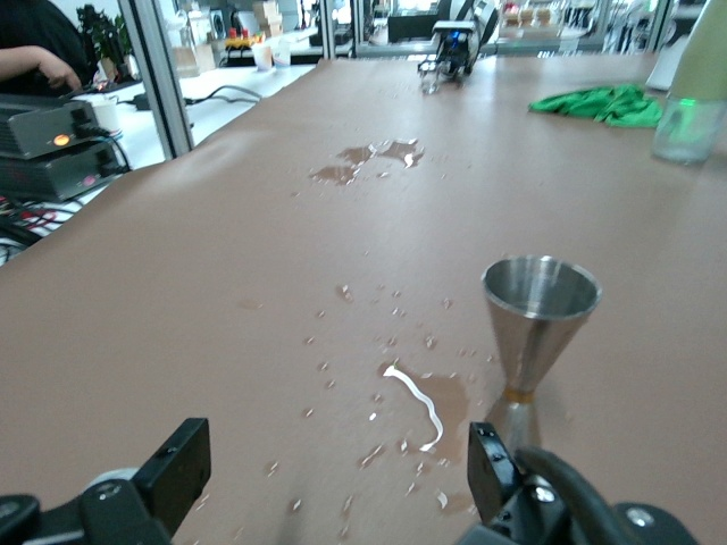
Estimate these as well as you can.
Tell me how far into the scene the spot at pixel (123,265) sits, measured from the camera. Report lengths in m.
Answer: The spot at pixel (123,265) sits about 0.448 m away.
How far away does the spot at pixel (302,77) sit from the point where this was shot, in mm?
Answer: Close to 1394 mm.
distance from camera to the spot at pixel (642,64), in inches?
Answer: The camera is 52.9 in from the spot at pixel (642,64).
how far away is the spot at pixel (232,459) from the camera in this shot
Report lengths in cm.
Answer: Maybe 25.4 cm.
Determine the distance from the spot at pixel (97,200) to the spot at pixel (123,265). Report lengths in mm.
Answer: Somewhere around 201 mm.
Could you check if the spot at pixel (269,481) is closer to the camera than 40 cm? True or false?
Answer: true
